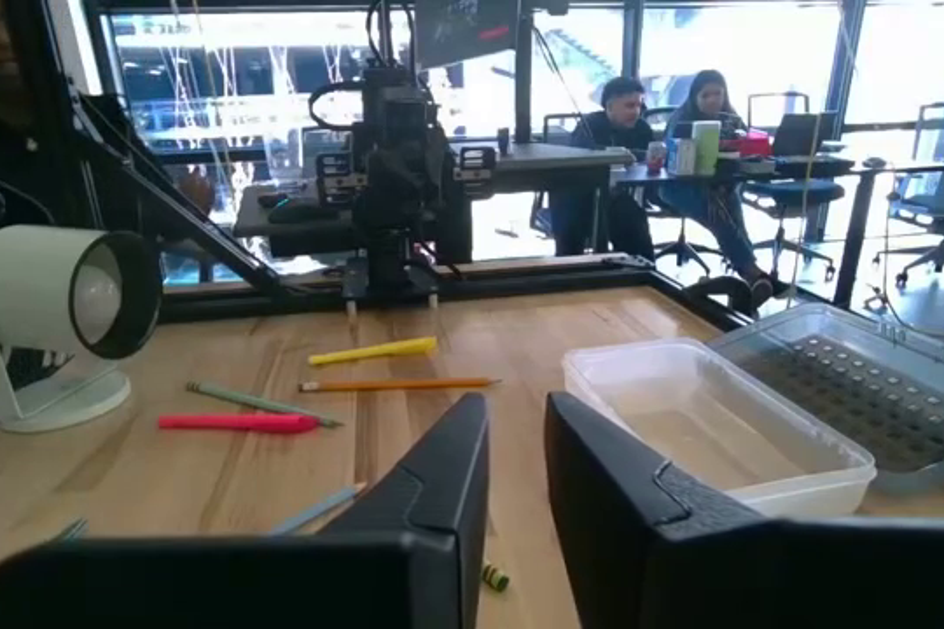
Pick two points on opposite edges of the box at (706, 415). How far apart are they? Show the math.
Physical size ~ 22.8 cm
Edges: (602, 348), (854, 511)
Size in pixels = sqrt((854 - 602)**2 + (511 - 348)**2) = 300 px
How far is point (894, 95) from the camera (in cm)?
344.5
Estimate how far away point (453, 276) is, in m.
0.827
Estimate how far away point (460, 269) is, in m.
0.865
